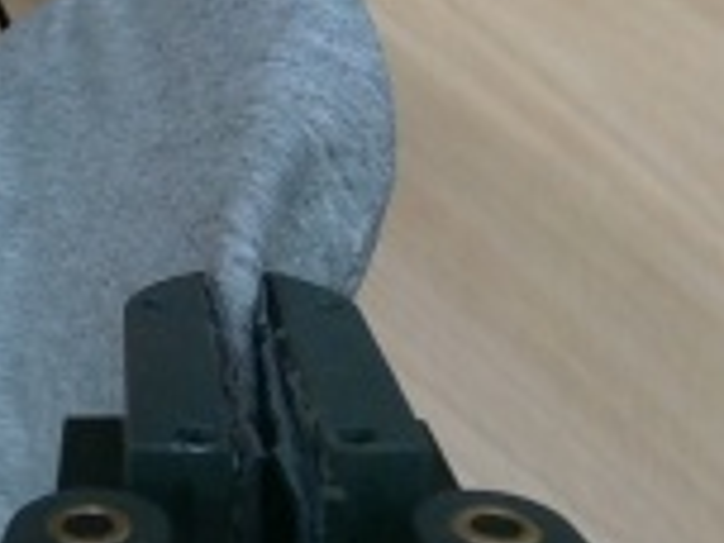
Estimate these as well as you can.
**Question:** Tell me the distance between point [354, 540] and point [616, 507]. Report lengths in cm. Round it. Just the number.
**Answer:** 17

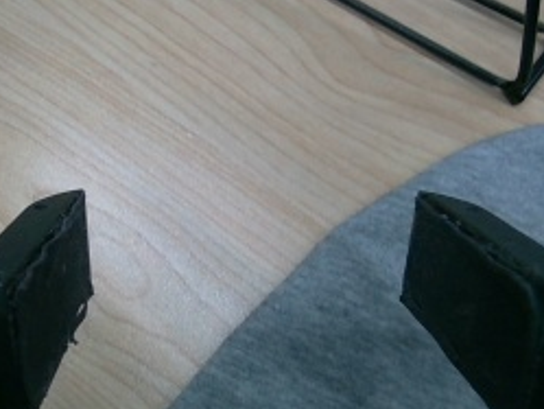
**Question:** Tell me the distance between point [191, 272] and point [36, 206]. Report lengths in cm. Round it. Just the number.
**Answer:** 5

